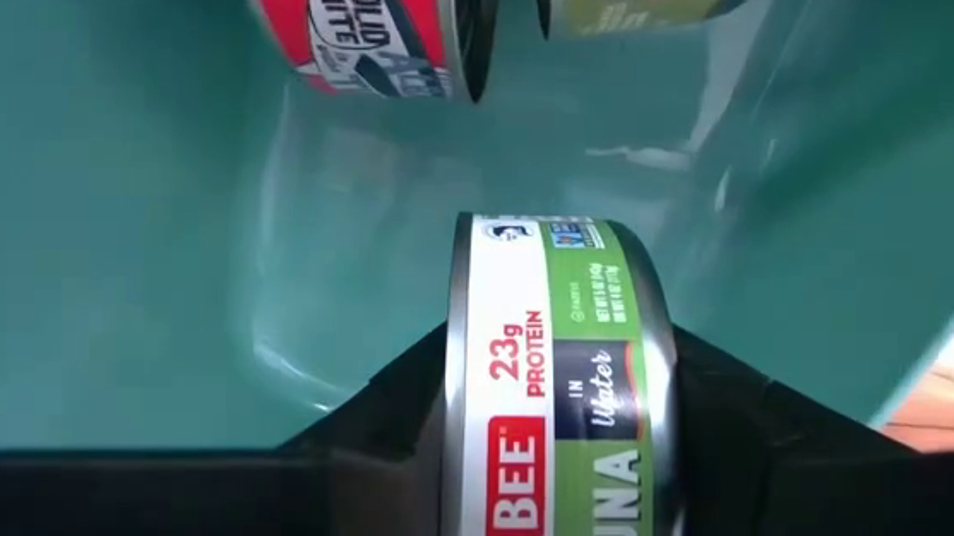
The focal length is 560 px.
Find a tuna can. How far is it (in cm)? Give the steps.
Pixel: (550, 370)
Endpoints: (446, 375), (670, 375)
Apparent size = 670 - 446 = 224 px
Actual size: about 3.0 cm
Depth = focal length * actual size / apparent size = 560 * 3.0 / 224 = 7.5 cm
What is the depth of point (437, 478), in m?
0.070
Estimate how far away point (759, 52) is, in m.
0.164
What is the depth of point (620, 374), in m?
0.074
